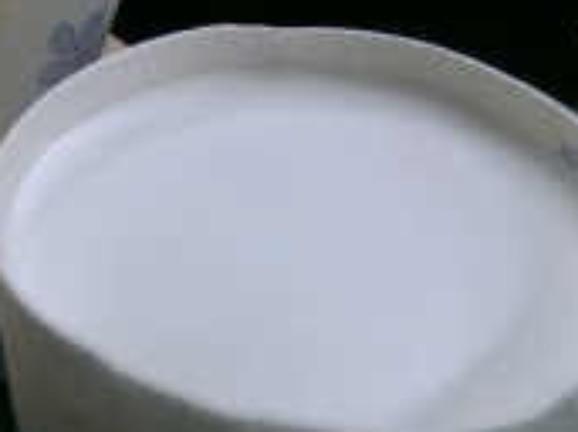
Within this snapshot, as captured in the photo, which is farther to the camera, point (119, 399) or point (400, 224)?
point (400, 224)

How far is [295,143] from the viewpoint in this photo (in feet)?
0.268

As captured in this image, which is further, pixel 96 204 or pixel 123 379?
pixel 96 204

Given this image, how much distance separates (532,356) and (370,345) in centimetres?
1.3

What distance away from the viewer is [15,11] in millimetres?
155

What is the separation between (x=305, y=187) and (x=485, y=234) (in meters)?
0.018

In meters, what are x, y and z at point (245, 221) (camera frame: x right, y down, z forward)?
(-0.004, 0.001, 0.071)

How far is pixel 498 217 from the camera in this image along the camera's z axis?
76mm

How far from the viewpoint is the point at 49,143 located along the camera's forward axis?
7.6 centimetres

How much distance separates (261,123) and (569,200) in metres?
0.033

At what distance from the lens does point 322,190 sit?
76 mm

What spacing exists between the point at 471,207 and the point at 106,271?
0.037 meters

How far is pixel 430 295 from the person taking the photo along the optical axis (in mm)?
67

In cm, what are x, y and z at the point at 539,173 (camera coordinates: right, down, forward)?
(2.6, -0.4, 8.3)

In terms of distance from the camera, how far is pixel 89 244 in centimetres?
6.7

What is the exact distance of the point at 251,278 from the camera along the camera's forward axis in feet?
0.216

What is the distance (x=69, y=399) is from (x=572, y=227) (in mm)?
51

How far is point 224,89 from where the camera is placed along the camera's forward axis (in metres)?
0.088

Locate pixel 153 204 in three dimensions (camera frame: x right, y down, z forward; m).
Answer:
(-0.014, -0.001, 0.072)

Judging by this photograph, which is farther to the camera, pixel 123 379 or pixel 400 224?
pixel 400 224
